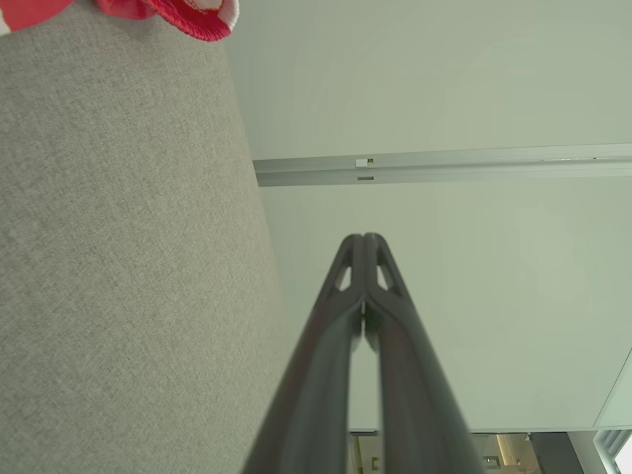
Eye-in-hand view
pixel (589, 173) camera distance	0.644 m
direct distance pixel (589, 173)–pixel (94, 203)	0.805 m
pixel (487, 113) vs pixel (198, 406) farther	Pixel (487, 113)
